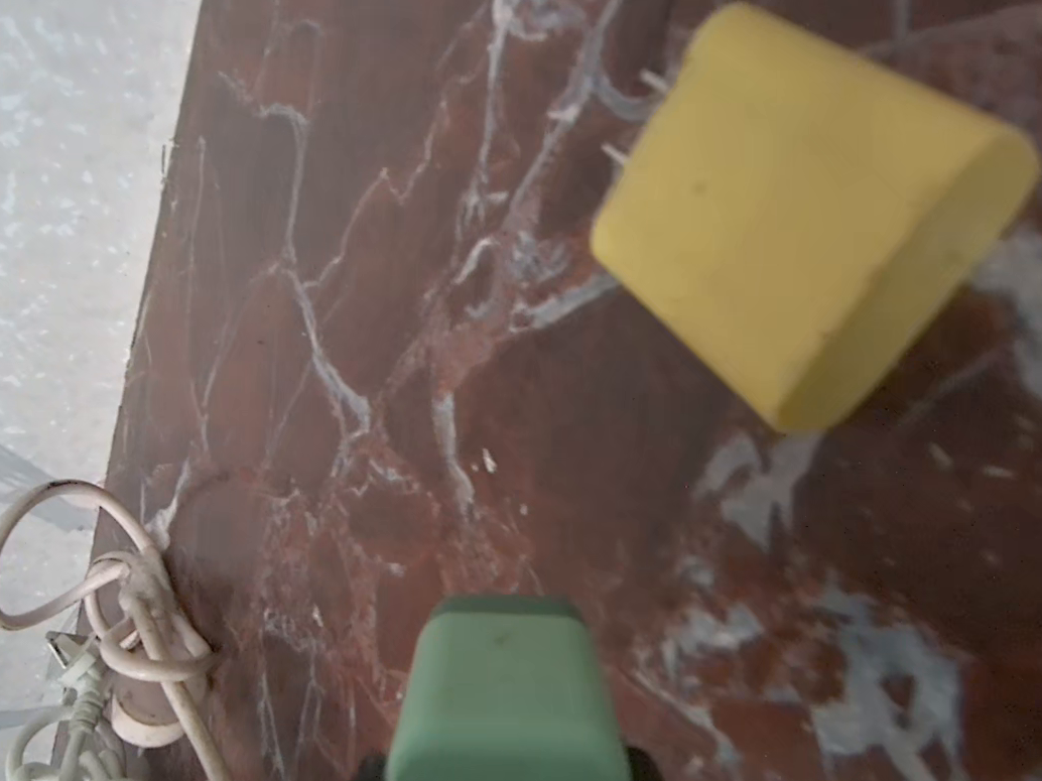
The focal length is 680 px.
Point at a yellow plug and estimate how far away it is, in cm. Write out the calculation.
Pixel: (817, 193)
Endpoints: (667, 95), (936, 311)
Size in the image = √((936 − 667)² + (311 − 95)²) = 345 px
True size ≈ 4.7 cm
Distance from the camera = focal length × true size / size in the image = 680 × 4.7 / 345 = 9.3 cm
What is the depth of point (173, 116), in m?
0.380
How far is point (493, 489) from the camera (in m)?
0.169
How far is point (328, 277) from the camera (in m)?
0.230
